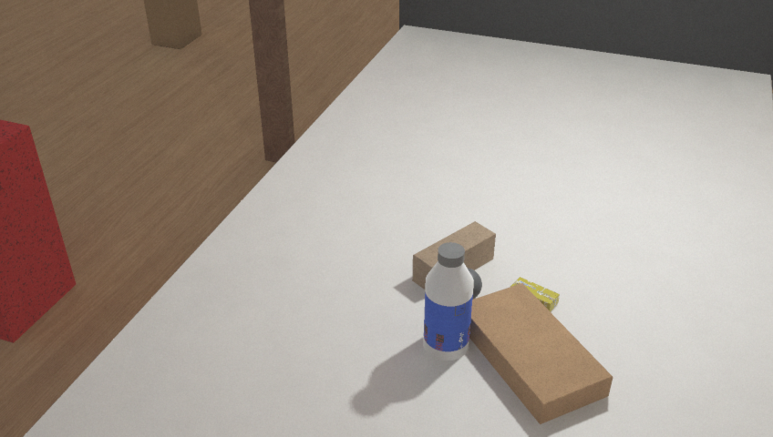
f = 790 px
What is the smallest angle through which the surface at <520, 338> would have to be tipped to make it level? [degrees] 0 degrees
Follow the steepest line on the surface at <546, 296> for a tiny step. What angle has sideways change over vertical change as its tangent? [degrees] 89 degrees
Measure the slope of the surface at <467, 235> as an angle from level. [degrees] 0 degrees
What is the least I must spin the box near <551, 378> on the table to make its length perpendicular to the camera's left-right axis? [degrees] 26 degrees
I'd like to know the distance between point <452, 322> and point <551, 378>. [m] 0.126 m
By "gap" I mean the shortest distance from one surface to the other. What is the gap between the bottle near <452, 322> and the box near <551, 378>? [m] 0.004 m
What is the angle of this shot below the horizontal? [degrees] 35 degrees
